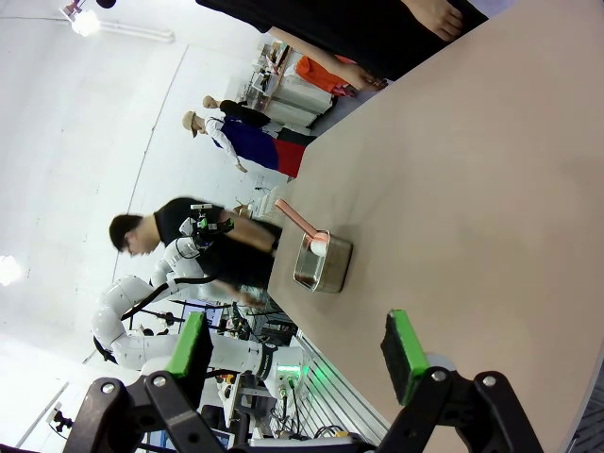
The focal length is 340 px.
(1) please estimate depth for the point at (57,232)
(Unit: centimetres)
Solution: 374.8 centimetres
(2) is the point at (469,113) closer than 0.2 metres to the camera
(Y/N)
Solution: N
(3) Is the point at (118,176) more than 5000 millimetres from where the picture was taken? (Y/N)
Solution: N
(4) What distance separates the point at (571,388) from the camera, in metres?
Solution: 0.194 metres
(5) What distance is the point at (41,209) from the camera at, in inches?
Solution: 143.0 inches
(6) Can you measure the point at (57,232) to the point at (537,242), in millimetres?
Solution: 4952 millimetres
